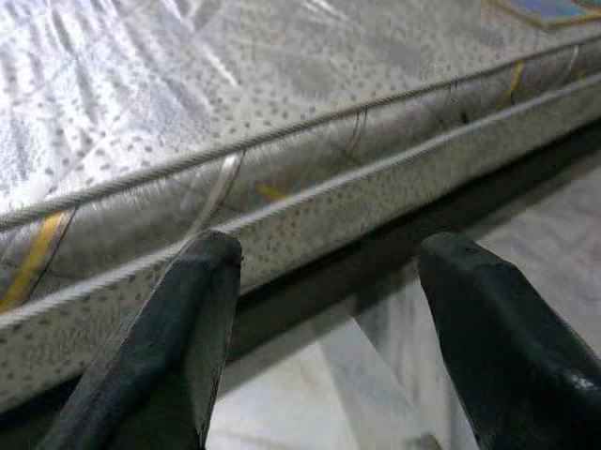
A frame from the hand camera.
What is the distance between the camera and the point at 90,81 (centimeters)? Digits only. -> 39.3
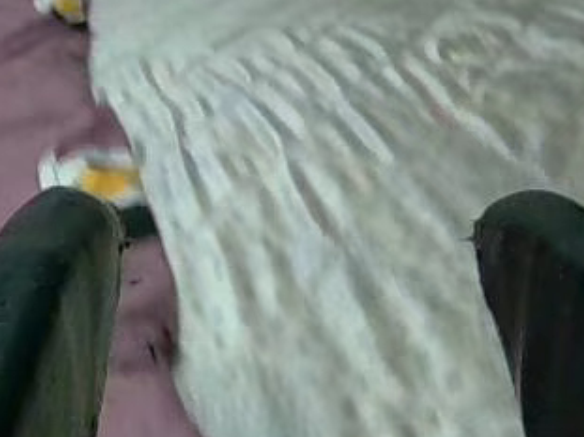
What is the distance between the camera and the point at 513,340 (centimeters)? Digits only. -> 9.8
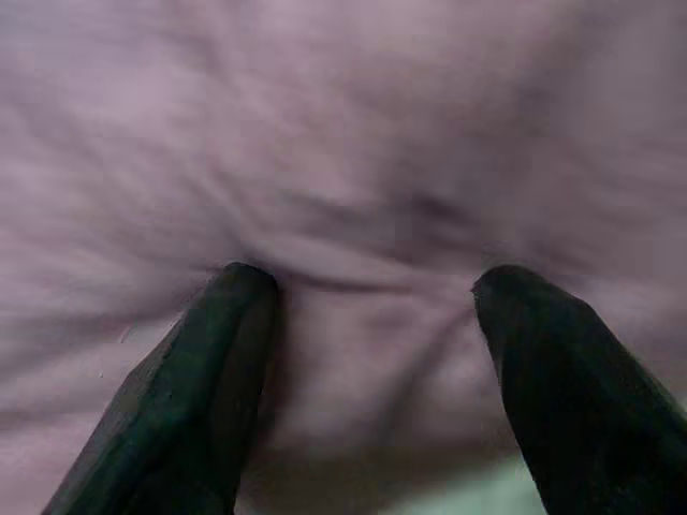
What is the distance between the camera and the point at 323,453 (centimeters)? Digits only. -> 10.3
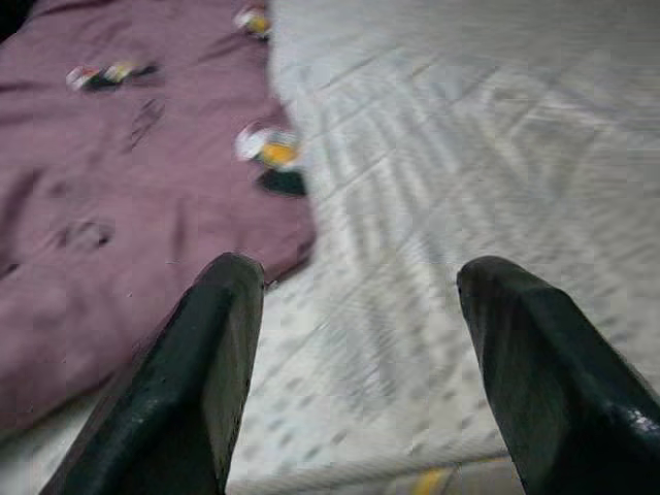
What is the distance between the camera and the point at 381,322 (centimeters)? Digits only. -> 31.3
